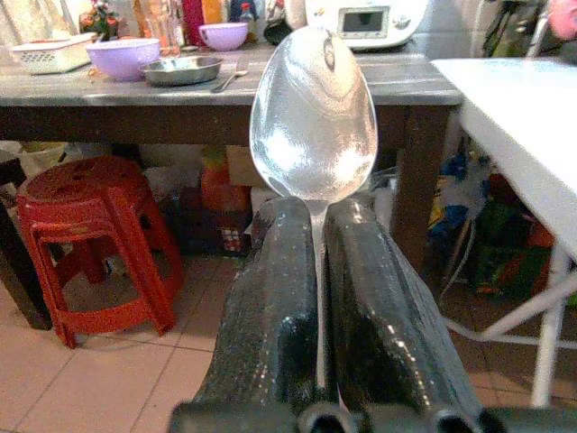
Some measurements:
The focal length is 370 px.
[request] Depth of the surface at (107, 201) from the viewer?
[reply] 87.7 centimeters
[request] Depth-wise, which is further back, the surface at (71, 45) or the grey veined stone-look worktop seen at (387, 79)? (Use none if it's out of view.)
[reply] the surface at (71, 45)
[request] For the surface at (93, 162) and the surface at (276, 189), which is farther from the camera?
[reply] the surface at (93, 162)
[request] glossy red plastic stool visible?
[reply] yep
[request] Locate a spoon with one point. (Use none if it's out of view.)
[reply] (313, 114)
